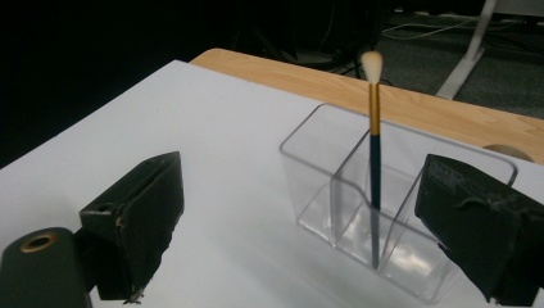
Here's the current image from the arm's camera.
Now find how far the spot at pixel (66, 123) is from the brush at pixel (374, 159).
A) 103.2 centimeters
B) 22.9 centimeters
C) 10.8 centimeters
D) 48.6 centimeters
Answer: A) 103.2 centimeters
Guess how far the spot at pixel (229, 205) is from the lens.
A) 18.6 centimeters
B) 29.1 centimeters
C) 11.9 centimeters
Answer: B) 29.1 centimeters
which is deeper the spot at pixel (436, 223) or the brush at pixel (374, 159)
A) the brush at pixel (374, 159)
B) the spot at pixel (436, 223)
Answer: A) the brush at pixel (374, 159)
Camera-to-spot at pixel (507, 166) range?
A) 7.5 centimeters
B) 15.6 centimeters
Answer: B) 15.6 centimeters
